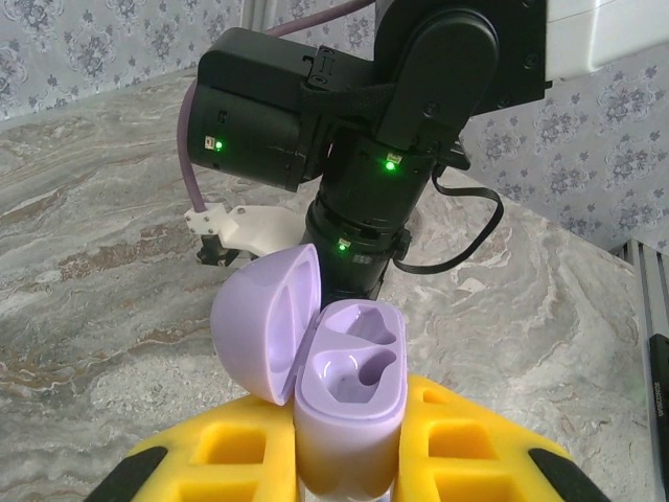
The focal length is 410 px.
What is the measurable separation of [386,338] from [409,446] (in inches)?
1.17

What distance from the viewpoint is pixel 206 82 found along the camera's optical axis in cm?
18.9

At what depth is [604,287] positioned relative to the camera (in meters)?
0.53

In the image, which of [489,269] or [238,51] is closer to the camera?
[238,51]

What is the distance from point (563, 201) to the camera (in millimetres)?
661

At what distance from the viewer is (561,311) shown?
0.47 metres

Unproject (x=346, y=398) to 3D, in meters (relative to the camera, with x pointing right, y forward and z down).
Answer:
(0.001, 0.077, 0.028)

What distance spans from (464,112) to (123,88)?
0.56 metres

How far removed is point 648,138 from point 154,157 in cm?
65.1

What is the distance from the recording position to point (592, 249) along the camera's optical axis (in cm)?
58.5

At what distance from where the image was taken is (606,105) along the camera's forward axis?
0.57 metres

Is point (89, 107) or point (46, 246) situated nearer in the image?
point (46, 246)

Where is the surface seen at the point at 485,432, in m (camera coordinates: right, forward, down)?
(0.024, 0.067, 0.030)

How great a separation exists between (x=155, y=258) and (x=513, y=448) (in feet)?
1.18

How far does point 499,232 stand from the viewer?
550 millimetres

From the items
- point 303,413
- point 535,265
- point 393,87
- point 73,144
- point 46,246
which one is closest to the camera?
point 303,413

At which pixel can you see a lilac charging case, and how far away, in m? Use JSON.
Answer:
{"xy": [350, 392], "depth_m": 0.079}

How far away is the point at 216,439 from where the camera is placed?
68 millimetres
